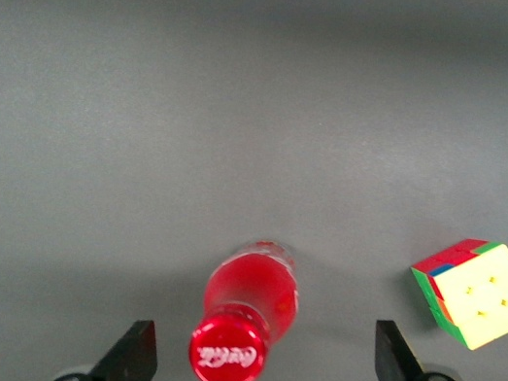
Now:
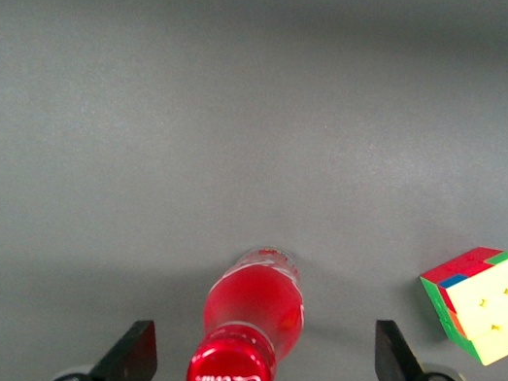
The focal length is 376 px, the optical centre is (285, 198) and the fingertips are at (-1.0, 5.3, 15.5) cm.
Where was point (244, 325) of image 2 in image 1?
[241, 304]
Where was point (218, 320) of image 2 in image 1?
[217, 301]
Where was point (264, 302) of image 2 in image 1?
[261, 285]
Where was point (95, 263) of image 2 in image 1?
[98, 259]
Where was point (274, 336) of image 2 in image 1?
[269, 316]
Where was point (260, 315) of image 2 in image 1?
[257, 296]
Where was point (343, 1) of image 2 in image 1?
[337, 2]
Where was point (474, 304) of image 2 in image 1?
[461, 292]
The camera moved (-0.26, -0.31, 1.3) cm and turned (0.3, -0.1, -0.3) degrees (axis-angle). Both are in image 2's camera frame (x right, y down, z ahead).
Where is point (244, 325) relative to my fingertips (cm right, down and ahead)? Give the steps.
Match in image 1: (241, 304)
Lens distortion: small
Without the rotation = (241, 304) rotated by (-0.3, 0.1, 0.3) degrees = (241, 306)
Shift in y = 306 - 325 = -19 px
Pixels from centre = 306 - 198 = 108 px
Depth = (focal length × move down - pixels from centre × move ahead) / shift = (376 × (-0.31) - 108 × 1.3) / (-19) = (-116.56 - 140.4) / (-19) = -256.96 / (-19) = 13.5 cm
Right of the camera = (x - centre x) × depth / focal length = (244 - 285) × 13.5 / 376 = -1.5 cm
Down from the camera = (y - centre y) × depth / focal length = (325 - 198) × 13.5 / 376 = 4.6 cm
Offset = (right, down, depth) - fingertips = (-1.5, 4.6, 13.5) - (-1.0, 5.3, 15.5) = (-0.5, -0.7, -2.0) cm
Between the fingers? maybe
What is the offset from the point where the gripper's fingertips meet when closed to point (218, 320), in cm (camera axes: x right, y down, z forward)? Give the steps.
Match in image 1: (217, 301)
Lens distortion: small
Without the rotation = (217, 301) rotated by (-0.3, 0.1, 0.3) degrees = (217, 303)
Shift in y = 303 - 320 = -17 px
Pixels from centre = 303 - 198 = 105 px
Depth = (focal length × move down - pixels from centre × move ahead) / shift = (376 × (-0.31) - 105 × 1.3) / (-17) = (-116.56 - 136.5) / (-17) = -253.06 / (-17) = 14.9 cm
Right of the camera = (x - centre x) × depth / focal length = (218 - 285) × 14.9 / 376 = -2.7 cm
Down from the camera = (y - centre y) × depth / focal length = (320 - 198) × 14.9 / 376 = 4.8 cm
Offset = (right, down, depth) - fingertips = (-2.7, 4.8, 14.9) - (-1.0, 5.3, 15.5) = (-1.7, -0.5, -0.6) cm
Between the fingers? yes
